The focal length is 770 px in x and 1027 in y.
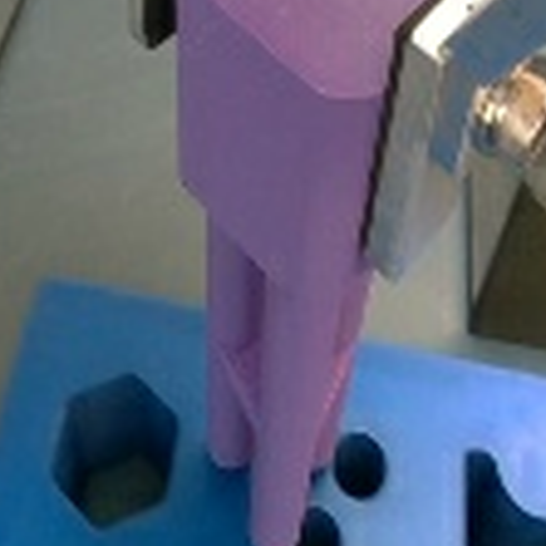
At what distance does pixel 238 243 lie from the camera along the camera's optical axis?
0.17 meters

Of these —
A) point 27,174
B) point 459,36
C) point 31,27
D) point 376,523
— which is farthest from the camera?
point 31,27

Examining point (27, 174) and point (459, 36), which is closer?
point (459, 36)

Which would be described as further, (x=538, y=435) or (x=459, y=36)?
(x=538, y=435)

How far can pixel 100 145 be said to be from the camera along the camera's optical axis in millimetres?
378

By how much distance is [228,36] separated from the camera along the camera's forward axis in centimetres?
13.8

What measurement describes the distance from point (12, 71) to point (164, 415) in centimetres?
20.3

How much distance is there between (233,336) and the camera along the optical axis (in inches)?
8.05

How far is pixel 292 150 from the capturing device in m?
0.14

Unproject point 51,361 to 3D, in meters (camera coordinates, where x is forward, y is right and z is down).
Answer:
(0.265, -0.077, 0.023)

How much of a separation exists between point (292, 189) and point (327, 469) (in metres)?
0.12

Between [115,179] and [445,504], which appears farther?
[115,179]

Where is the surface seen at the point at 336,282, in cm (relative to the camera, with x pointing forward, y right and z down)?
(16.1, 1.3, 0.1)

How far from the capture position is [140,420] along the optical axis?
11.09 inches

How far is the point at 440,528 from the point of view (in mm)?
249

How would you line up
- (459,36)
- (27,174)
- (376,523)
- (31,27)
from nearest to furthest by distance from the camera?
1. (459,36)
2. (376,523)
3. (27,174)
4. (31,27)

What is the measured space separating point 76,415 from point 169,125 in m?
0.15

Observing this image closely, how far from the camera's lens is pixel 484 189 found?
36.3 cm

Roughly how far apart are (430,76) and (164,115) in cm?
28.2

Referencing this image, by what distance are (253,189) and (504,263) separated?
184mm

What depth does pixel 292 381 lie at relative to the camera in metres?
0.18

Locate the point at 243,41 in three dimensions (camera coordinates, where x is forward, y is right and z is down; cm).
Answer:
(13.5, -0.5, -3.1)

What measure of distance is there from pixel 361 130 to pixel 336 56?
0.034 feet
